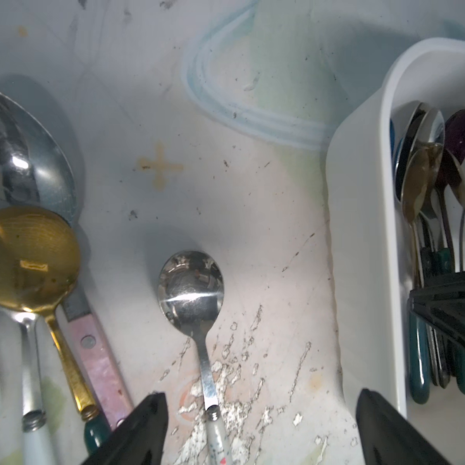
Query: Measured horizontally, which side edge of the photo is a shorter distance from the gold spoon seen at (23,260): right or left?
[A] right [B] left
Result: B
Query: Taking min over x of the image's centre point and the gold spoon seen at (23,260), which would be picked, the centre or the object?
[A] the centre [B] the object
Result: B
